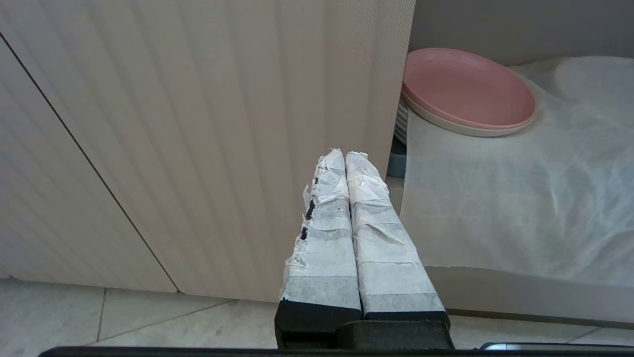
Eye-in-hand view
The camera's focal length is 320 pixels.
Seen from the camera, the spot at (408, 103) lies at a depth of 448 mm.
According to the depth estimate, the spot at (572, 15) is 566 mm from the camera.
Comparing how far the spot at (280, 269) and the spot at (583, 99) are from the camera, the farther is the spot at (280, 269).
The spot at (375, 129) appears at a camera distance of 362 mm.
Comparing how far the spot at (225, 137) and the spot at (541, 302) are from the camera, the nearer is the spot at (225, 137).
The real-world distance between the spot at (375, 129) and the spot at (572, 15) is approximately 499 mm.
